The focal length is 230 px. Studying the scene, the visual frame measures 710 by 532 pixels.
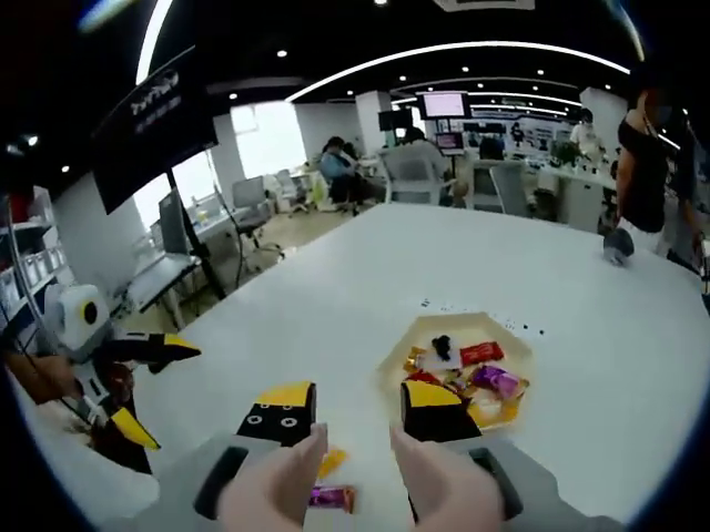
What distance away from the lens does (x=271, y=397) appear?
82 millimetres

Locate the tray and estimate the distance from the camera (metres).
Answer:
(516, 349), 0.272 metres

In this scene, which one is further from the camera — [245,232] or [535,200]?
[535,200]

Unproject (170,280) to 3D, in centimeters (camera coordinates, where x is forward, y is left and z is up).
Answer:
(54.2, 57.2, -1.9)

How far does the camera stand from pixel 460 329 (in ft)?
1.132

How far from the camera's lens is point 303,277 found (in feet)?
1.992

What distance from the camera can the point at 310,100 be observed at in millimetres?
4622

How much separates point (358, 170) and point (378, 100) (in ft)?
12.543

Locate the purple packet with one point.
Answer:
(331,498)

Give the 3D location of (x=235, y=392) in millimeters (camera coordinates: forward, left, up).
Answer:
(318, 207, -199)

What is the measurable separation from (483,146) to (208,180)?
14.828 feet

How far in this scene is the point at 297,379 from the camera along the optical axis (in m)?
0.334

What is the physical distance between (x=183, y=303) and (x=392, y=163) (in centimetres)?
268.2

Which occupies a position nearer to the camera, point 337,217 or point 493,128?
point 337,217

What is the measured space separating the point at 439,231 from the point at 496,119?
6.156 metres

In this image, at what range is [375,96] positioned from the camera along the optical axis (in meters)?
4.676

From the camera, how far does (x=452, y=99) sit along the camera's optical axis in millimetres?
1900

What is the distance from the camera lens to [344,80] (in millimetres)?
3935

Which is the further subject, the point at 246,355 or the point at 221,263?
the point at 221,263

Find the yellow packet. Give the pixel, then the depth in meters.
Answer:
(331, 461), 0.209 meters
